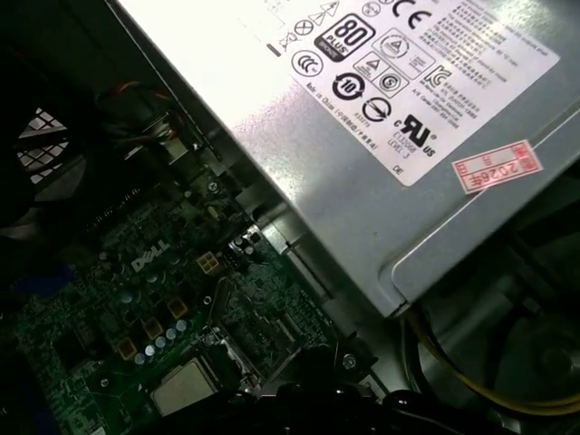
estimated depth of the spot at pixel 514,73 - 7.2cm
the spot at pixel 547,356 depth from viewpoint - 18.7cm
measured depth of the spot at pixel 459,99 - 7.2cm
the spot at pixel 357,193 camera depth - 6.9cm
